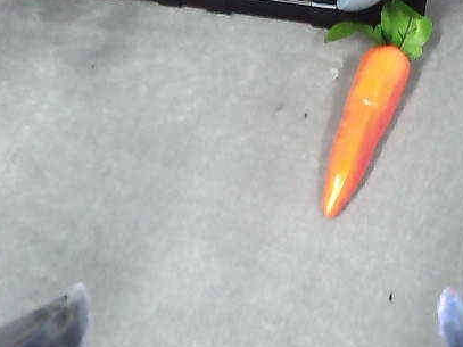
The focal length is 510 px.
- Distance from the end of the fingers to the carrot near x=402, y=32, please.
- Around 0.332 meters to the carrot near x=402, y=32.
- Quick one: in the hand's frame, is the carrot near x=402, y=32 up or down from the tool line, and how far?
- It's 0.052 meters up in the gripper's frame.
